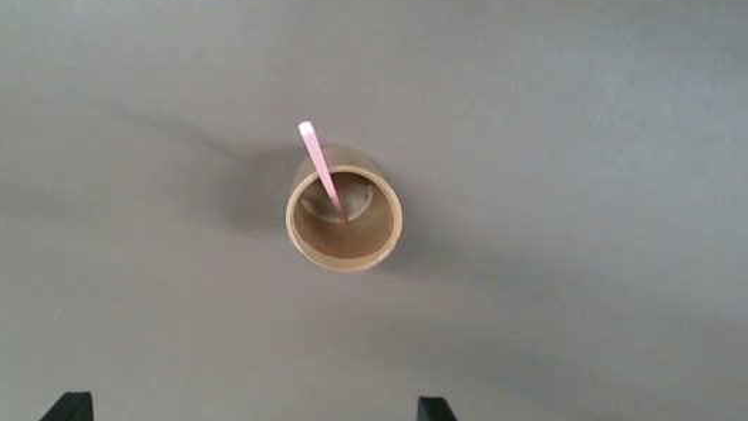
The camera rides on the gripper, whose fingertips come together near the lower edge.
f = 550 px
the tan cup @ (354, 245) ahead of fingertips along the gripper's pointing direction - 28.2 centimeters
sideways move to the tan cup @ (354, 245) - Right: 6.0 centimeters
